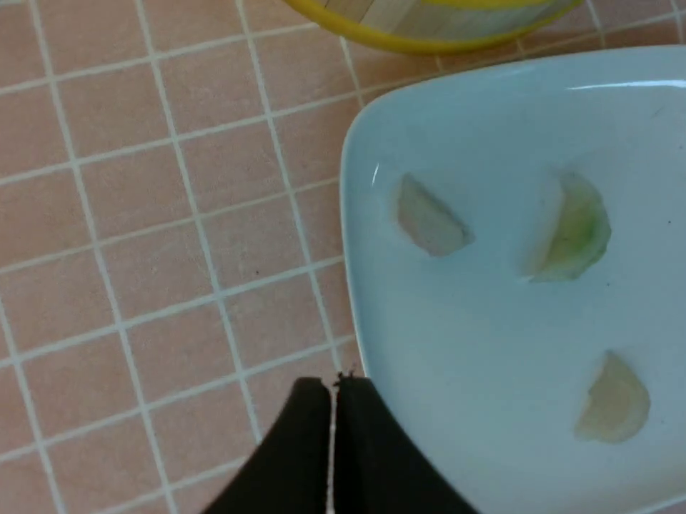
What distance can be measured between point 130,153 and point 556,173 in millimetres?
222

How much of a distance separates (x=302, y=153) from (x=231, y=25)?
0.238 feet

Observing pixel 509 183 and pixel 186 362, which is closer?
pixel 186 362

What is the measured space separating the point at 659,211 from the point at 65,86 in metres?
0.319

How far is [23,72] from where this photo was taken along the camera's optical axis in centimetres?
29.9

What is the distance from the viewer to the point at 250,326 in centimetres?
31.5

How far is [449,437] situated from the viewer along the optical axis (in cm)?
33.1

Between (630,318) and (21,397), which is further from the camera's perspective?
(630,318)

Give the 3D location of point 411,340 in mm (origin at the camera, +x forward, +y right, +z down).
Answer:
(329, 35, 43)

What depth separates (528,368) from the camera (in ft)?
1.128

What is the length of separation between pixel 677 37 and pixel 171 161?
0.976 feet

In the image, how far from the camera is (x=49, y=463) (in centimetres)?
29.1

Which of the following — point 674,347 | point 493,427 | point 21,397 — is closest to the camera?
point 21,397

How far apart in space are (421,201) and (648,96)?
0.482 ft

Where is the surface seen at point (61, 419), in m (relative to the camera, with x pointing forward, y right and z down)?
(0.293, -0.130, 0.075)

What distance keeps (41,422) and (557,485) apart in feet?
0.851

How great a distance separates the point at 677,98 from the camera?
14.52 inches

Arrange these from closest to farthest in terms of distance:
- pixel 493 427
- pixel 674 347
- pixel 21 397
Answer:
pixel 21 397 → pixel 493 427 → pixel 674 347

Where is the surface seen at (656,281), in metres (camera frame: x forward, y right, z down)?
(0.365, 0.173, 0.014)

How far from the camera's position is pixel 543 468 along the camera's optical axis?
34.2cm

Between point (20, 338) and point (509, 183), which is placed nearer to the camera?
point (20, 338)

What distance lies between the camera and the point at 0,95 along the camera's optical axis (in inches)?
11.65

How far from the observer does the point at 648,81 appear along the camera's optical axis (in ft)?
1.194
